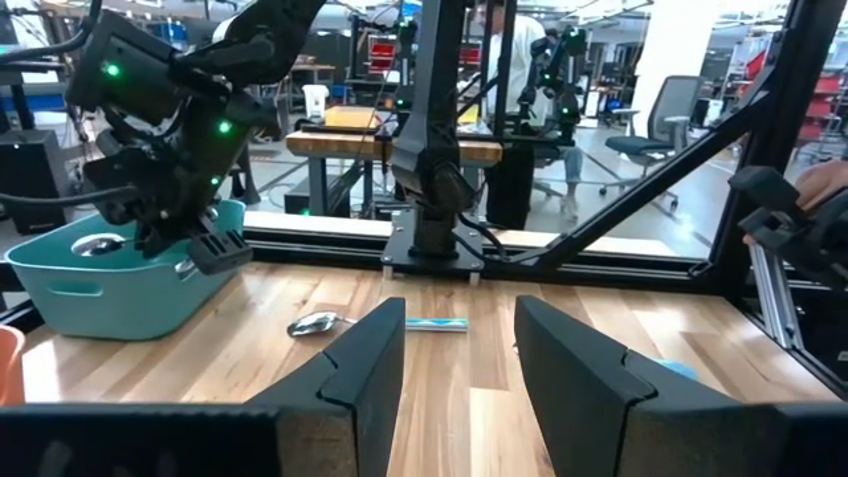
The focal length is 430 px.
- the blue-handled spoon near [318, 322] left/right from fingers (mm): left: 117
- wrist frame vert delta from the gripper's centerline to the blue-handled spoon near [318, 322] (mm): down: 161
